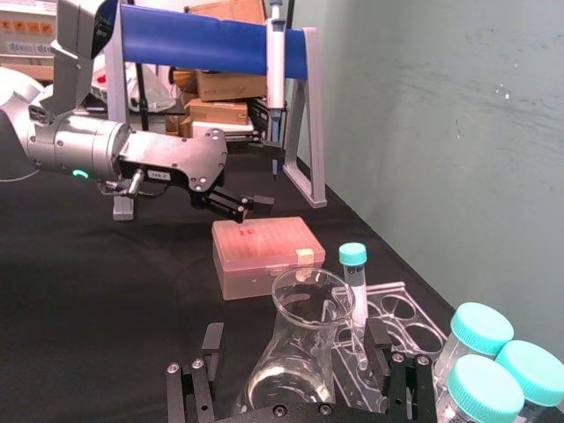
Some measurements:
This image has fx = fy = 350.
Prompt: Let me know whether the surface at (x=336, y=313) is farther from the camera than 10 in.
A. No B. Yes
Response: A

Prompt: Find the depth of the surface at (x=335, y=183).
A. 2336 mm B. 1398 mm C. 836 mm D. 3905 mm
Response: B

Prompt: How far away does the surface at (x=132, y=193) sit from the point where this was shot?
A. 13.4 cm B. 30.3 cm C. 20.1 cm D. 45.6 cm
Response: B

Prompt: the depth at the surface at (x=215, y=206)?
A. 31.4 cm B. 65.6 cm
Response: A

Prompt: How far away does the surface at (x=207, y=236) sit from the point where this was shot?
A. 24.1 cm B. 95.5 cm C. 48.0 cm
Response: C

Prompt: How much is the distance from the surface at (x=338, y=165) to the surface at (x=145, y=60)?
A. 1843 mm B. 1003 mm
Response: B

